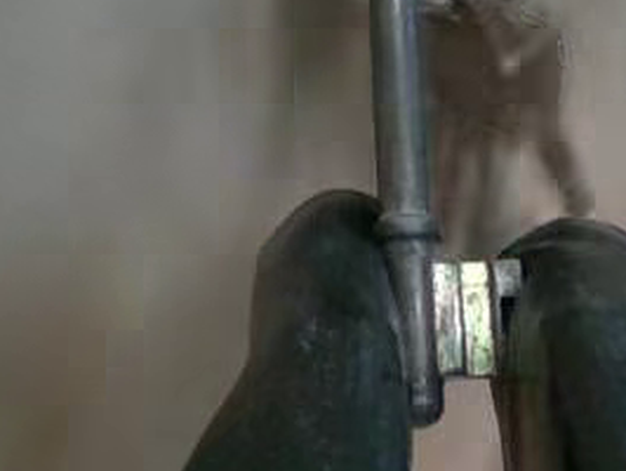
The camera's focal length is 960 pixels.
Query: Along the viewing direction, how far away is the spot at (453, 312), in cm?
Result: ~9.2 cm
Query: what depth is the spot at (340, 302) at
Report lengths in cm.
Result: ~7.9 cm
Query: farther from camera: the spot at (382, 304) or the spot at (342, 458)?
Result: The spot at (382, 304)
